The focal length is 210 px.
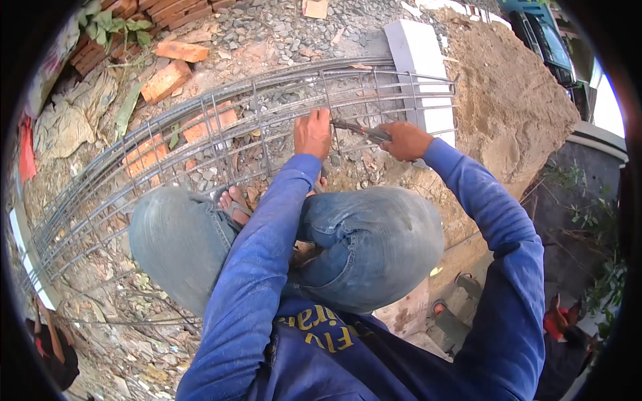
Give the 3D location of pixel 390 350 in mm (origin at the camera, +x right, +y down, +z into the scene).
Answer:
(95, 184, 216)

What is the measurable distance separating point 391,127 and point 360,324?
0.372 meters

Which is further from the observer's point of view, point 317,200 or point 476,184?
point 317,200

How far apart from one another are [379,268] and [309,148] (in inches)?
12.16

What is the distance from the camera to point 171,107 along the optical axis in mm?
420

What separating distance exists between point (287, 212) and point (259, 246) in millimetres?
82

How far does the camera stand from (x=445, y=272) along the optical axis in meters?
0.957

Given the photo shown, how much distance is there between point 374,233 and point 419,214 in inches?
2.23

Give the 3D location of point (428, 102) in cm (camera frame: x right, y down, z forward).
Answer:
(38.2, -38.2, 56.8)

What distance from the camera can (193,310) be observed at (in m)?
0.229

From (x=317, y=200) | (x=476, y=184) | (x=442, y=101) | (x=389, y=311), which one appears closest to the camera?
(x=476, y=184)

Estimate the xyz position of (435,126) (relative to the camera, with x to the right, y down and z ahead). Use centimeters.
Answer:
(42.6, -31.3, 62.1)

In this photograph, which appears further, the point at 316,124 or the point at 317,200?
the point at 317,200

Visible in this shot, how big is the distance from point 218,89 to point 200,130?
0.123 meters

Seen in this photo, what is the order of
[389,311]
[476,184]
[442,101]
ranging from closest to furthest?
[476,184]
[442,101]
[389,311]

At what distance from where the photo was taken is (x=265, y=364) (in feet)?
0.625

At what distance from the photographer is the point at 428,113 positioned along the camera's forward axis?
1.948 feet

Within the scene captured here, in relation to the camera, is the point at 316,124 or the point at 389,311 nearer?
the point at 316,124

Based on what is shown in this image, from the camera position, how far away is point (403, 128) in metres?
0.335

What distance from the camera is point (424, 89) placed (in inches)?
21.44

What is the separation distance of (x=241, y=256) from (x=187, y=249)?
0.076m

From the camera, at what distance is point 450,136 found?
0.664 m

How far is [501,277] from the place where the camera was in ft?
0.609
